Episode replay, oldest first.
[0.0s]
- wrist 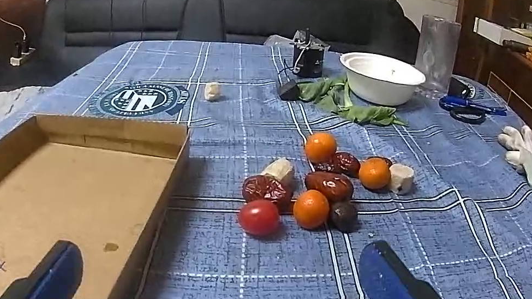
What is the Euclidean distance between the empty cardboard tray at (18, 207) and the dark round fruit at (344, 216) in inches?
11.4 inches.

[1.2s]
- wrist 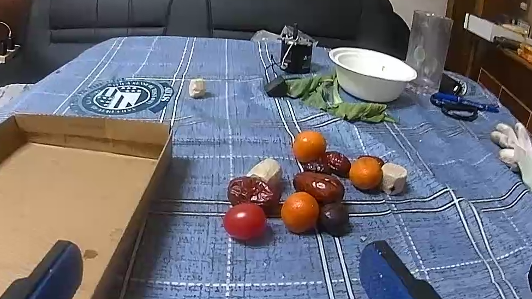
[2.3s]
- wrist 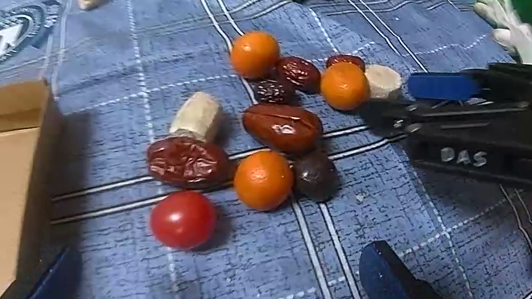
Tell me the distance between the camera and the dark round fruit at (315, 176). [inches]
6.6 inches.

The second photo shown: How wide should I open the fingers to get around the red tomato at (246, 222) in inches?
1.3 inches.

